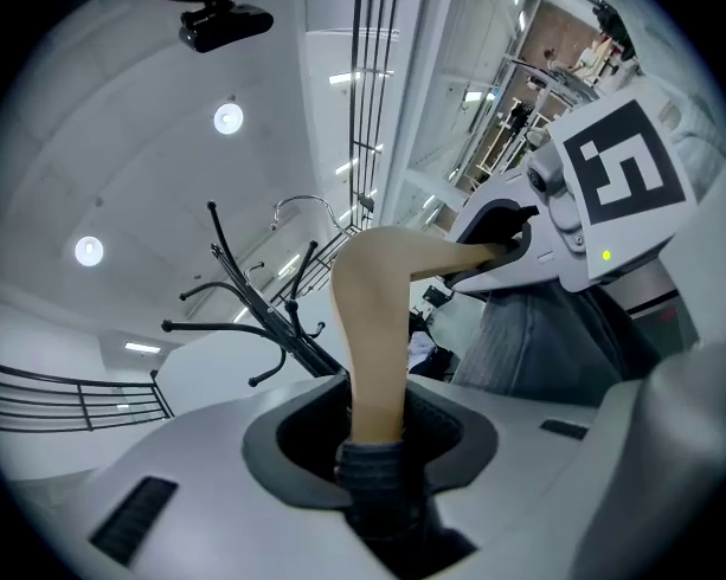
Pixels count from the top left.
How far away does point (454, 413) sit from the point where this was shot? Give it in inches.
2.4
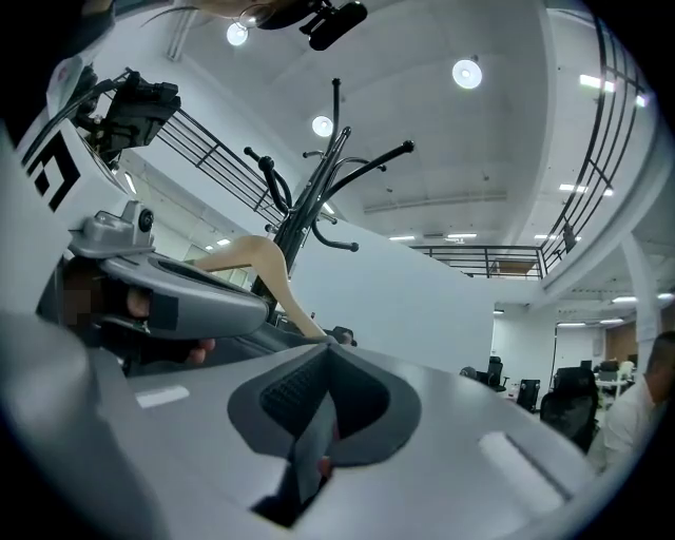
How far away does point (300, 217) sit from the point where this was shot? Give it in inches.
11.3
